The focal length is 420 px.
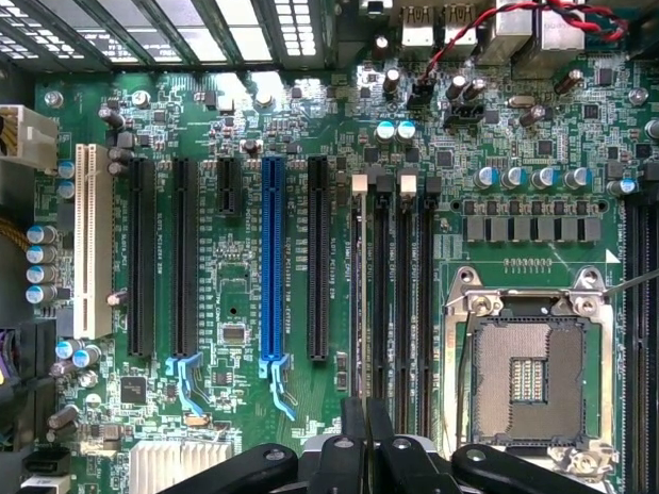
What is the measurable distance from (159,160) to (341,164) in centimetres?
8.6

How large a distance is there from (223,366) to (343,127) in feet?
0.410

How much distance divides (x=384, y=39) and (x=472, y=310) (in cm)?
12.5

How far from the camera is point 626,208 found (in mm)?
189

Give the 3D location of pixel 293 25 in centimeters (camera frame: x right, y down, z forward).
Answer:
(-1.4, -8.4, 15.9)

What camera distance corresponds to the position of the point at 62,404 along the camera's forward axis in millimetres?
196

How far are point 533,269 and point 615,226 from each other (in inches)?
1.67

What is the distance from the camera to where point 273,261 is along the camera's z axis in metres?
0.188

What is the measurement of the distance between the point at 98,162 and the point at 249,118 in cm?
7.0

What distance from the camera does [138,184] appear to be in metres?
0.188

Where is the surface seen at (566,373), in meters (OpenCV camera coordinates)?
(0.108, 0.057, 0.188)

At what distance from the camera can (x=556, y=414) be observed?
0.188 m

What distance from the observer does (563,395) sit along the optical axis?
18.8 cm

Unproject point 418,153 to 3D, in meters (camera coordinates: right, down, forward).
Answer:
(0.041, -0.043, 0.193)

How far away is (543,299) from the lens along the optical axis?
190mm

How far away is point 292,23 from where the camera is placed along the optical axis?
158mm

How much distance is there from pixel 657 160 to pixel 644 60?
1.82 inches

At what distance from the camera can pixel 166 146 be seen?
19.7 centimetres
